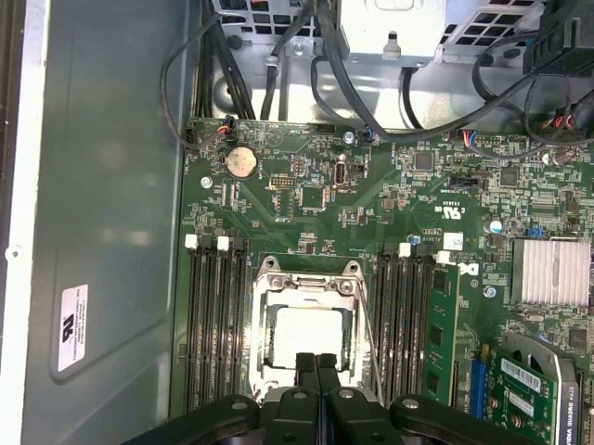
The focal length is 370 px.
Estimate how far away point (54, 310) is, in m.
0.127
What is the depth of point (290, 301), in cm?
24.0
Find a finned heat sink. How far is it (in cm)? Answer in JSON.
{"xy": [556, 271], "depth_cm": 23.7}
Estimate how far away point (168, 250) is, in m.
0.238
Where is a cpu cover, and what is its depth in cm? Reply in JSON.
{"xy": [308, 286], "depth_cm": 24.2}
